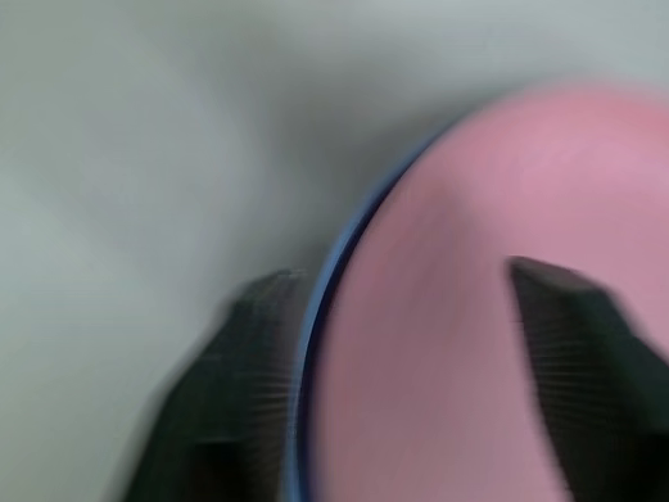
Query: Estimate how far from the lens the pink plate at (559,190) is. Measure in centimeters.
Result: Looks like 16 centimeters.
Query: Please determine how far apart point (338,95) and the pink plate at (559,190) are. Measure in centimeters.
Result: ~8 centimeters
Query: i need the depth for point (338,95)
Measure in centimeters.
Result: Maybe 16 centimeters.
Query: Work out how far point (302,177) is from point (224,383). Measure in centimeters.
Result: 9 centimeters or so.
Query: need distance point (122,334) to point (127,164)
Measure in centimeters.
Result: Somewhere around 5 centimeters.
Query: Is it point (302,177) or point (373,244) that's closer to the camera?
Result: Should be point (373,244).
Query: If I'm looking through this camera, how far away is point (99,344) (centimeters)?
Result: Looks like 13 centimeters.
Query: Which one is more distant from the lens: point (224,383) or point (127,164)?
Result: Probably point (127,164).
